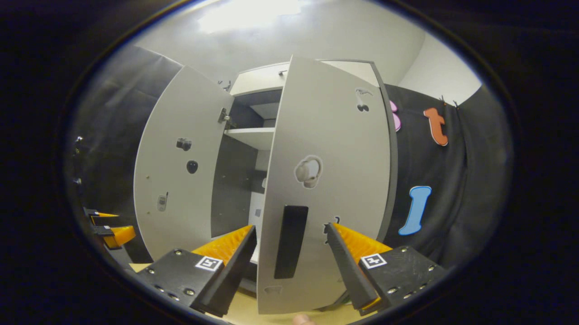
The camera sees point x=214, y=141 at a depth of 404 millimetres.
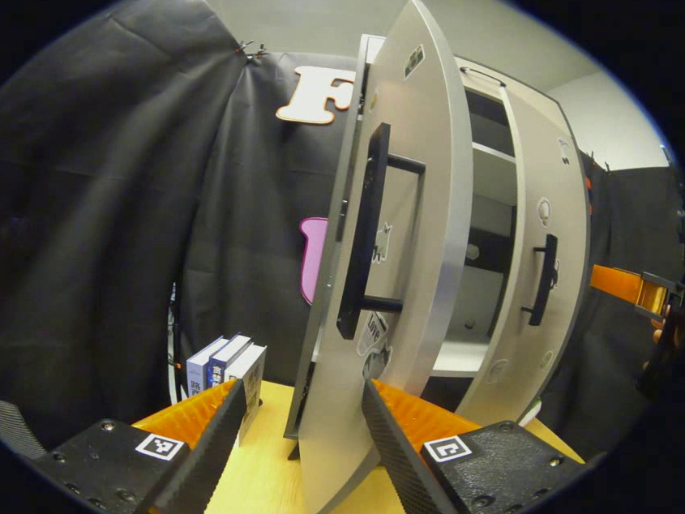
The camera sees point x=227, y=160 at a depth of 655 millimetres.
